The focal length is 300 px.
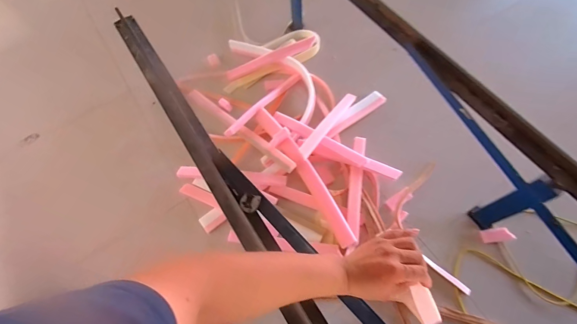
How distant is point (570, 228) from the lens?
1.340 metres

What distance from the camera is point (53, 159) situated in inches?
58.96

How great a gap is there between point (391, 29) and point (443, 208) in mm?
776

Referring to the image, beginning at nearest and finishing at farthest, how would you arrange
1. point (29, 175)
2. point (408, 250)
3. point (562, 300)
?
point (408, 250)
point (562, 300)
point (29, 175)

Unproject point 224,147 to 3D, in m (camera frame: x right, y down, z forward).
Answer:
(-0.305, -0.067, 1.439)

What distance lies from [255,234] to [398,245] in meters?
0.495

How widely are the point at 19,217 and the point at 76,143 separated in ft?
1.504

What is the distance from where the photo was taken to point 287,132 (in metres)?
1.402

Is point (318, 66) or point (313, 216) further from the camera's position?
point (318, 66)

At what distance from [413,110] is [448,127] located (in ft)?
0.637

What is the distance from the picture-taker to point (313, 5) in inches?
65.81

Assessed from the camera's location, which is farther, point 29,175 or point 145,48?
point 29,175

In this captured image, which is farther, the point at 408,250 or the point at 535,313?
the point at 535,313

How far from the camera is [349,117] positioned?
1516 millimetres

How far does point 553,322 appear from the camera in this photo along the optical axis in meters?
1.159

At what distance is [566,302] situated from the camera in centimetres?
115.1

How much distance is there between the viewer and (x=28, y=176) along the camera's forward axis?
153.1 cm

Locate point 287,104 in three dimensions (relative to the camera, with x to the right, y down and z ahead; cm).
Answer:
(-0.4, -31.5, 162.9)

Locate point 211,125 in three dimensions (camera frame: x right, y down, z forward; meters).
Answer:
(-0.419, -0.199, 1.643)

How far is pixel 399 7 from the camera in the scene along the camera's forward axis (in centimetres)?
161.2

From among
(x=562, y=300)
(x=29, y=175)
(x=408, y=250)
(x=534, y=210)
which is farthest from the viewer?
(x=29, y=175)

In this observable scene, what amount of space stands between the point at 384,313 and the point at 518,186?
0.676 m

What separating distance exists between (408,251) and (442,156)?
3.343 feet
